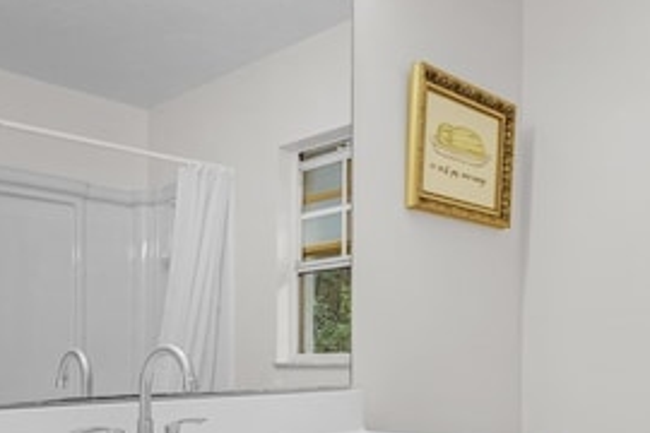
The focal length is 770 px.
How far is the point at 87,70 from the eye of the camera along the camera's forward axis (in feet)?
5.03

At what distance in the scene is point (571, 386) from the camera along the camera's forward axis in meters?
2.21

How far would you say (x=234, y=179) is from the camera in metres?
1.69

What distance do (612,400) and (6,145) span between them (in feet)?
5.50

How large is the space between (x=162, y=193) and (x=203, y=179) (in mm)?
100

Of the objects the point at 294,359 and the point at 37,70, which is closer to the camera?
the point at 37,70

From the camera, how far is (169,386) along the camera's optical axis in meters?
1.53

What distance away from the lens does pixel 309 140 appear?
73.4 inches

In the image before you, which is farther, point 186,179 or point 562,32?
point 562,32

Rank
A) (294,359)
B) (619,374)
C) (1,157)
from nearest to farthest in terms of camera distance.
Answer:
(1,157) → (294,359) → (619,374)

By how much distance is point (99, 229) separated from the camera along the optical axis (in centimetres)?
147

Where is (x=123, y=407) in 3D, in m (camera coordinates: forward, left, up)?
(1.43, 0.37, -0.36)

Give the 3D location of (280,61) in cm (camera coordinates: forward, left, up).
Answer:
(184, 9, 35)

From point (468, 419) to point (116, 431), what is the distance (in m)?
1.18

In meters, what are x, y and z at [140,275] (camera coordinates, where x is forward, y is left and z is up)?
(1.50, 0.34, -0.12)

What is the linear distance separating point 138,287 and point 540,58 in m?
1.55

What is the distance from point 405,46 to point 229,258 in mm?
803

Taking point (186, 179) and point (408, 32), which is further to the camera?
point (408, 32)

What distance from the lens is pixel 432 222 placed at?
210 cm

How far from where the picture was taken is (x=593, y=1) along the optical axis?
2355mm

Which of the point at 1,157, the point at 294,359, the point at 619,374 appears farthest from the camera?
the point at 619,374

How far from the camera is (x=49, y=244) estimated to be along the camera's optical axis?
4.65 ft

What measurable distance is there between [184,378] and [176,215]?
328 millimetres
